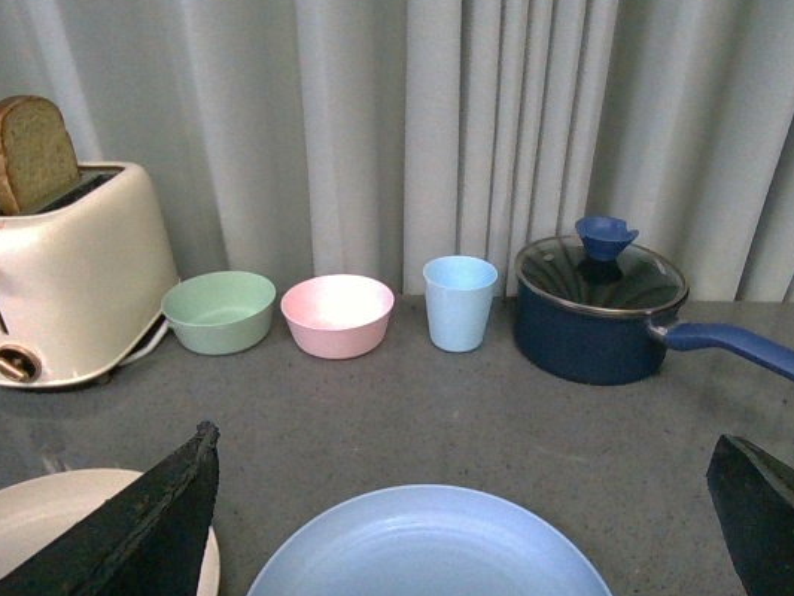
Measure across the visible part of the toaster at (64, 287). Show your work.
Physical size: about 15.7 cm
Opposite edges: (37, 208), (95, 378)
Size in the image = sqrt((95 - 37)^2 + (378 - 208)^2) = 180 px
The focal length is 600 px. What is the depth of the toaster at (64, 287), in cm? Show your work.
Distance from the camera = focal length * physical size / size in the image = 600 * 15.7 / 180 = 52.3 cm
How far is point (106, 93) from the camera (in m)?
0.613
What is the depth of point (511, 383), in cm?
57.5
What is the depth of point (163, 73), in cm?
62.5
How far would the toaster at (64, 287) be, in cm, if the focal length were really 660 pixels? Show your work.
Distance from the camera = focal length * physical size / size in the image = 660 * 15.7 / 180 = 57.6 cm
